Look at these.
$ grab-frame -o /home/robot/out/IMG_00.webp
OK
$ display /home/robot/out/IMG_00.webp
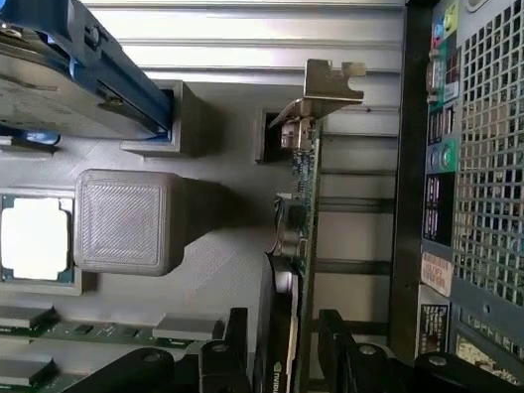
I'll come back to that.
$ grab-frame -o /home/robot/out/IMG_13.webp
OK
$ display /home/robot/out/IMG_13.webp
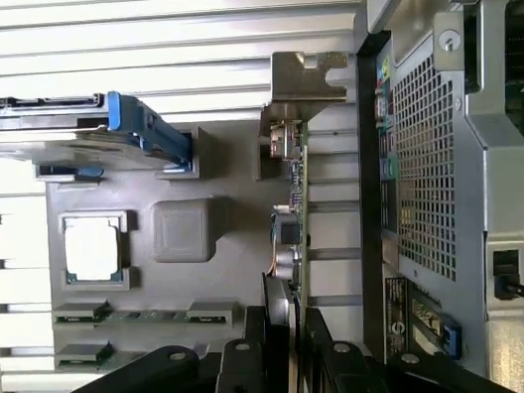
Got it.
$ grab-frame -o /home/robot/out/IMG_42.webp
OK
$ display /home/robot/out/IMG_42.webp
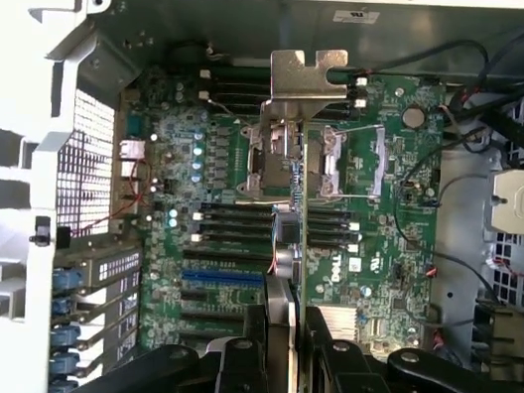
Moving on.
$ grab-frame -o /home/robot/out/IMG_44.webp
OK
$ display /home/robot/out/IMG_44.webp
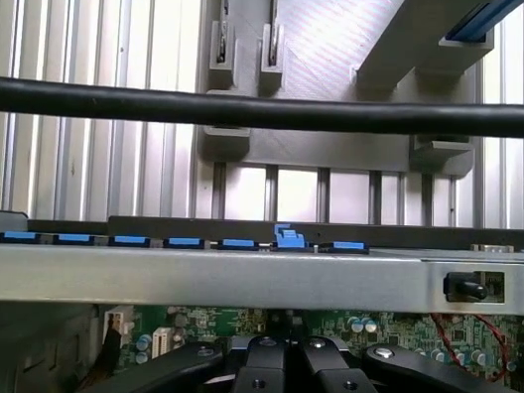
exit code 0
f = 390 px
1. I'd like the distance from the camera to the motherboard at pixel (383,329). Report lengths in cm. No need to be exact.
About 27 centimetres from the camera.
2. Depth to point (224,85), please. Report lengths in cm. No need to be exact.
The depth is 29 centimetres.
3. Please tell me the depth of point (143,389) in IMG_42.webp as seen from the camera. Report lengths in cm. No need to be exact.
Point (143,389) in IMG_42.webp sits about 9 centimetres away.
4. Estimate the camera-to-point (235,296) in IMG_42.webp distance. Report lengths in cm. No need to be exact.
I'd say 38 centimetres.
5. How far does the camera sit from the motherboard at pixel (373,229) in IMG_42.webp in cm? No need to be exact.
The motherboard at pixel (373,229) in IMG_42.webp sits about 38 centimetres away.
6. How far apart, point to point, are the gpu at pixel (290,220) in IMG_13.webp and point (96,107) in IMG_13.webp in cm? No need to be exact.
I get 10 centimetres.
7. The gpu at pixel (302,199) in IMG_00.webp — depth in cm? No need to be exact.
Depth: 18 centimetres.
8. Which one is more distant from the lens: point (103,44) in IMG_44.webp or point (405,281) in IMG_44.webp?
Point (103,44) in IMG_44.webp is the more distant one.
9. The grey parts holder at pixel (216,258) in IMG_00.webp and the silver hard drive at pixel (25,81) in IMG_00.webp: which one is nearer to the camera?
The silver hard drive.
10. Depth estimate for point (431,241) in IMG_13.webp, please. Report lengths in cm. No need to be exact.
Depth: 21 centimetres.
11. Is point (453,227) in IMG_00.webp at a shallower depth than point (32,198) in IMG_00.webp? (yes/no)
yes
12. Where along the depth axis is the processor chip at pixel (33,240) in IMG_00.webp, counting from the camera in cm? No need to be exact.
23 centimetres or so.
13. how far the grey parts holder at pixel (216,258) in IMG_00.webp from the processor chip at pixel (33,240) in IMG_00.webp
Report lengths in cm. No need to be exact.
That's roughly 11 centimetres.
